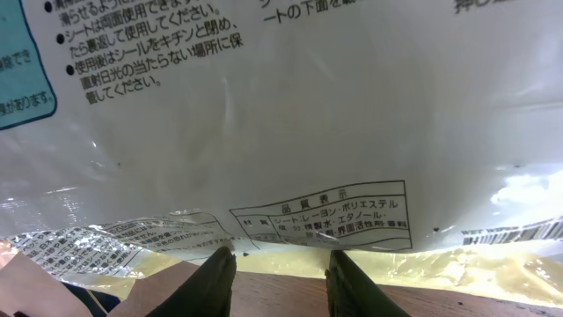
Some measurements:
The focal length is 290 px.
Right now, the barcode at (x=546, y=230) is 7.6 centimetres from the gripper tips.
